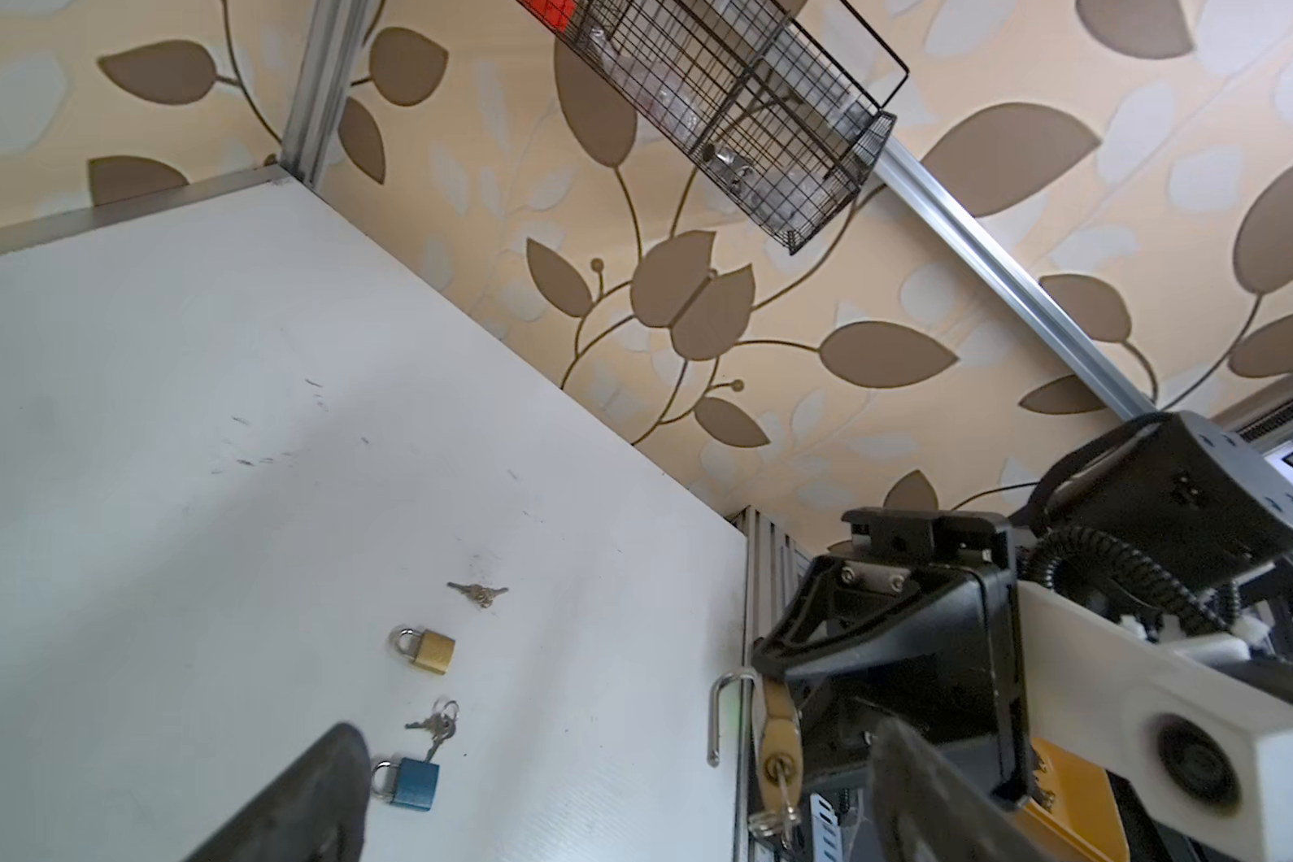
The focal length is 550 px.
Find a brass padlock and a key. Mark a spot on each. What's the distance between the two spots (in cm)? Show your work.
Brass padlock: pixel (426, 650), depth ≈ 39.5 cm
Key: pixel (475, 592), depth ≈ 45.6 cm
Gap in the image plane ≈ 3.0 cm
Depth gap = 45.6 − 39.5 = 6.1 cm
Straight-line distance = √(gap in the image plane² + depth gap²) = √(3.0² + 6.1²) = 6.8 cm
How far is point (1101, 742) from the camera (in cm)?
17.1
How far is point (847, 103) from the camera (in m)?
0.510
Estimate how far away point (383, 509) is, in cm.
45.0
